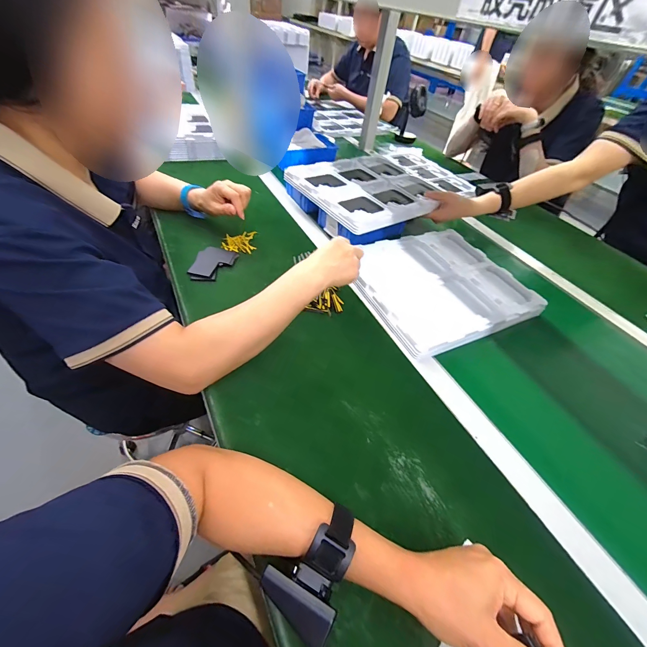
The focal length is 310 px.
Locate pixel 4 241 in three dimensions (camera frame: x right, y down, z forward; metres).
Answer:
(-0.302, -0.078, 0.291)

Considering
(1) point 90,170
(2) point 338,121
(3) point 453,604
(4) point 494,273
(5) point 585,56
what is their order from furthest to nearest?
(2) point 338,121
(5) point 585,56
(4) point 494,273
(1) point 90,170
(3) point 453,604

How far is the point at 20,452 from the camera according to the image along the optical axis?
92.4cm

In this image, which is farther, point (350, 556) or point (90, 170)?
point (90, 170)

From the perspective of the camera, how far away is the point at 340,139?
112.9cm

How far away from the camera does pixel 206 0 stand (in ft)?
5.659

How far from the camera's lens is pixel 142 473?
0.244m

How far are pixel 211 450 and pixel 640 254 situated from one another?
1184 mm

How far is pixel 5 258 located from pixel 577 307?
0.928 m

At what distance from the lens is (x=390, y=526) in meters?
0.334

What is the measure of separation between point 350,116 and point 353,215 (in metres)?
0.977

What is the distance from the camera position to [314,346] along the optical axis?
481 millimetres

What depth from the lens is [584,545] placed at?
350 mm

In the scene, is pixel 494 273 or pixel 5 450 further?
pixel 5 450

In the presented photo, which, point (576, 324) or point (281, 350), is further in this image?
point (576, 324)

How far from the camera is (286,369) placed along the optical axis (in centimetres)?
44.8

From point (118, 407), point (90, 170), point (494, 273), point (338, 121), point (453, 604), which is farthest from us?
point (338, 121)

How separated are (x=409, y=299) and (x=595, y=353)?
1.295 feet

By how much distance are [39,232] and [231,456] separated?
29.3cm

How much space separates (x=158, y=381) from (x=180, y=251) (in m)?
0.310

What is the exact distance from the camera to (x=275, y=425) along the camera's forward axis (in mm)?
402

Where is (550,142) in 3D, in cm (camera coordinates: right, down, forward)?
(67.6, -53.8, 91.6)

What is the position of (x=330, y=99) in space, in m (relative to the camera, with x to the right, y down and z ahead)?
(0.034, -1.076, 1.479)
